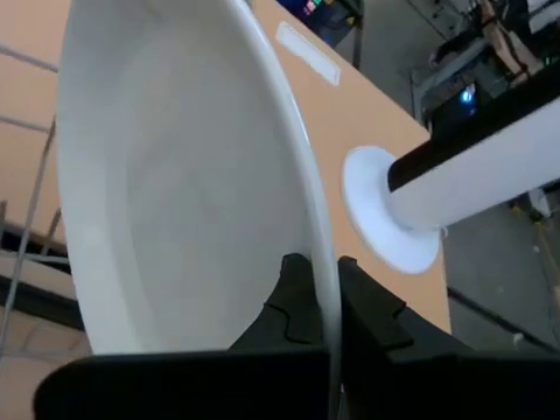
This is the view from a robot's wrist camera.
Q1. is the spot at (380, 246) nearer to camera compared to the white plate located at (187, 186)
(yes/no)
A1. no

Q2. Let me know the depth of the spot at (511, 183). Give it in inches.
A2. In camera coordinates, the spot at (511, 183) has a depth of 23.8 inches.

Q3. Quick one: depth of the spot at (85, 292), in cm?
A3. The estimated depth of the spot at (85, 292) from the camera is 19.3 centimeters.

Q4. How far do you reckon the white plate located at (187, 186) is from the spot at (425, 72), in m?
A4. Measured point to point, the white plate located at (187, 186) and the spot at (425, 72) are 3.841 meters apart.

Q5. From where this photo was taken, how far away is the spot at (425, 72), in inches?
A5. In camera coordinates, the spot at (425, 72) has a depth of 137.7 inches.

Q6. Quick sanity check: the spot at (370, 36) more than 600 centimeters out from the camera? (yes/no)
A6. no

